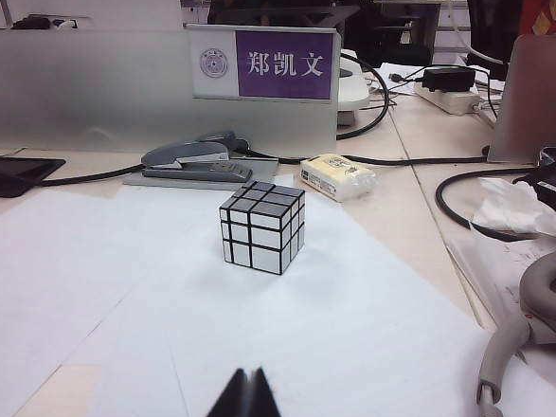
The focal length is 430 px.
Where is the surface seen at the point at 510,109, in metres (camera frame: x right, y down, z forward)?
(0.302, -0.129, 0.555)

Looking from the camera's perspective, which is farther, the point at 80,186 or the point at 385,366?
the point at 80,186

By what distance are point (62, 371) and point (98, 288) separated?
0.086m

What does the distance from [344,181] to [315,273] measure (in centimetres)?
14.0

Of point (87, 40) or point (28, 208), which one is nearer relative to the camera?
point (28, 208)

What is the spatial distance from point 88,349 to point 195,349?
7.5cm

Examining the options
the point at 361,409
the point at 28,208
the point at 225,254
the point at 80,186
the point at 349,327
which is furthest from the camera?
the point at 80,186

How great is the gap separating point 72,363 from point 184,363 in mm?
76

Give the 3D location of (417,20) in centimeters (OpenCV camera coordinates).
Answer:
(113.5, -153.3, 349.6)

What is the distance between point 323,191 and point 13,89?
0.459 metres

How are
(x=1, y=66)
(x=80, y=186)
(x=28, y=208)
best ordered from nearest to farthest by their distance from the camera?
1. (x=28, y=208)
2. (x=80, y=186)
3. (x=1, y=66)

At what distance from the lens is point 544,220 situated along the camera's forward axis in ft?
1.364

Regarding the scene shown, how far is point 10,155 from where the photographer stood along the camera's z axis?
0.628 meters

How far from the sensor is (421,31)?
3681mm

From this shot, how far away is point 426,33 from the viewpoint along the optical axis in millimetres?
3671

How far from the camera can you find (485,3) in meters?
1.652

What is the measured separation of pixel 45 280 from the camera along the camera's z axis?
14.79 inches

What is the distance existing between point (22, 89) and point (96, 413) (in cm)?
51.5

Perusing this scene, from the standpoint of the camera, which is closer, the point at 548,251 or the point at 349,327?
the point at 349,327

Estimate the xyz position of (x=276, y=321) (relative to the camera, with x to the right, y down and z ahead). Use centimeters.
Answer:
(-0.1, 8.6, 32.6)

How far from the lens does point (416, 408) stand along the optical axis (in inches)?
10.23

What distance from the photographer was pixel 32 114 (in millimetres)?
627

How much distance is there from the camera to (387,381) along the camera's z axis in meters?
0.277
